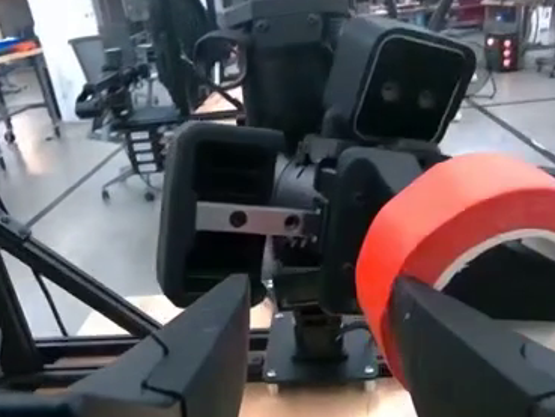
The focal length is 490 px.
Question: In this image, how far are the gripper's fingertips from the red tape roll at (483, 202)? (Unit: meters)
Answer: It's 0.039 m.

